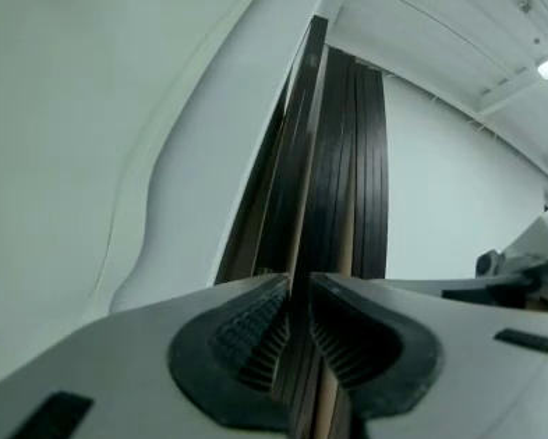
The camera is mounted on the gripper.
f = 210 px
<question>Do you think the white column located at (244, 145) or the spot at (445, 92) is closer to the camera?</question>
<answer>white column located at (244, 145)</answer>
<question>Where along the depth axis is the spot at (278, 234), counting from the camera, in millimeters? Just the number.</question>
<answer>567</answer>
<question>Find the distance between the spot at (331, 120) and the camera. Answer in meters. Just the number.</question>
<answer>0.684</answer>
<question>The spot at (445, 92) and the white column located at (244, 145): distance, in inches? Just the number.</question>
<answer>97.9</answer>
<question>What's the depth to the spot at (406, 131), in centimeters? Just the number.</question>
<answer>171.8</answer>
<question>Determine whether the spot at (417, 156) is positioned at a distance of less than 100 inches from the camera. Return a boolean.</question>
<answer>true</answer>
